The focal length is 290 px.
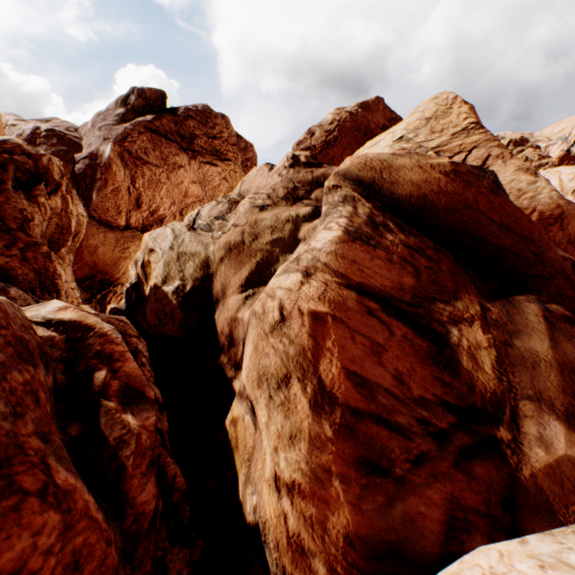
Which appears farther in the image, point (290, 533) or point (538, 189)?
point (538, 189)

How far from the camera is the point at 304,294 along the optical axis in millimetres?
4828

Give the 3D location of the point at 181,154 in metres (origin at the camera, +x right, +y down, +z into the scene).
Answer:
(-10.14, -12.81, 27.61)

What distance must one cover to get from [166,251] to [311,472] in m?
8.21

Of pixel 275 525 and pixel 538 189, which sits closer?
pixel 275 525

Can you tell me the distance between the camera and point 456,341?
576 centimetres

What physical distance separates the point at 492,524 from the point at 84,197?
30.9 m

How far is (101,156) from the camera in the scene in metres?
23.8

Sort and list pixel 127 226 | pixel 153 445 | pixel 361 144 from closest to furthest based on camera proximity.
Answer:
pixel 153 445 → pixel 127 226 → pixel 361 144

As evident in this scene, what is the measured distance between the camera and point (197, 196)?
29125 millimetres

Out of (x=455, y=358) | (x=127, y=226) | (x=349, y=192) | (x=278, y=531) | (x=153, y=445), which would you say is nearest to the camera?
(x=278, y=531)

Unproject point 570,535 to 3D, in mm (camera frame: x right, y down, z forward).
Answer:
(2637, 2310, 2684)

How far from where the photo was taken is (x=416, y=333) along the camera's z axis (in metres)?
5.68

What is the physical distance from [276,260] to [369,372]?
424cm

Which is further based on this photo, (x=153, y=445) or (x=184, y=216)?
(x=184, y=216)

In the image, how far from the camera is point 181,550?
507 centimetres

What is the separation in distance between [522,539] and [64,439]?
5187 millimetres

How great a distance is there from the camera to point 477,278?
646 centimetres

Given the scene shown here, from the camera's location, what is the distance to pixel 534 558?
2602 mm

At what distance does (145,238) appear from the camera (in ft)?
37.0

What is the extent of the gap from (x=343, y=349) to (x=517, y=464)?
134 inches

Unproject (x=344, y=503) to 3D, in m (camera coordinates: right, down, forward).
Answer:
(0.76, 2.89, 3.84)

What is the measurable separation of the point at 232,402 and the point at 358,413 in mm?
4122
